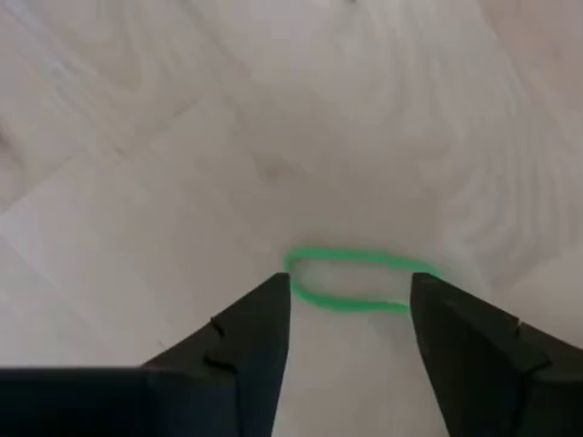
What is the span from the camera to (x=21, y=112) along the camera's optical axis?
14.1 centimetres

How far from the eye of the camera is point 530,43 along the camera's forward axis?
13.4 centimetres

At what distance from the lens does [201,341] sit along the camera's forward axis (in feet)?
0.221

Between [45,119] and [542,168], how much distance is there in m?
0.182

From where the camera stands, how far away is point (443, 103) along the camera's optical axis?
139mm

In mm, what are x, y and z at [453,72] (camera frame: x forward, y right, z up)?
(137, 58, 52)

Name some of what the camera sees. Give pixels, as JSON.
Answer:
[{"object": "small green band", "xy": [349, 279]}]

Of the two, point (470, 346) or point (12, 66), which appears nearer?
point (470, 346)

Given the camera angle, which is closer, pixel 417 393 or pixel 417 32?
pixel 417 32

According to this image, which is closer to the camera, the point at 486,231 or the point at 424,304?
the point at 424,304

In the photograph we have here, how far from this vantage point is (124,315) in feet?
0.525

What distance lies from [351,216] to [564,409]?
0.105 meters

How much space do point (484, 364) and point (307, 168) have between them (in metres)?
0.093

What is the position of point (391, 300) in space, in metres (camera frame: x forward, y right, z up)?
(0.158, 0.041, -0.033)

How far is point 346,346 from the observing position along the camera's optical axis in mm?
163

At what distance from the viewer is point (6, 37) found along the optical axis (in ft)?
0.443

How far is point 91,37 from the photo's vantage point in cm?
13.5

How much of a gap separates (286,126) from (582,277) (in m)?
0.135
